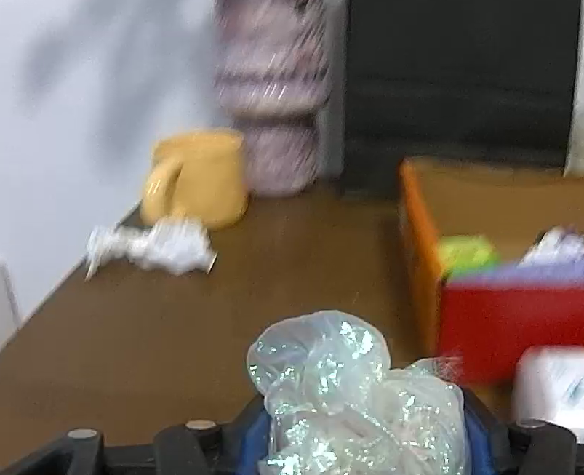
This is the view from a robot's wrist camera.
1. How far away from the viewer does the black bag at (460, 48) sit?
Relative to the camera, the black bag at (460, 48) sits at a depth of 54.0 centimeters.
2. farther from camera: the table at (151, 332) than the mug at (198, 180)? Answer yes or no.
No
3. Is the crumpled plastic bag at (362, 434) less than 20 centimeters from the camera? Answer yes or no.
Yes
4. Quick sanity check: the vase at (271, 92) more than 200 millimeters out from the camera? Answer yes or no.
Yes
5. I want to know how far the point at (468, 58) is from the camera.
The range from the camera to the point at (468, 58) is 54.2 centimeters.
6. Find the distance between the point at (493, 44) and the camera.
The camera is separated from the point at (493, 44) by 53.1 centimeters.
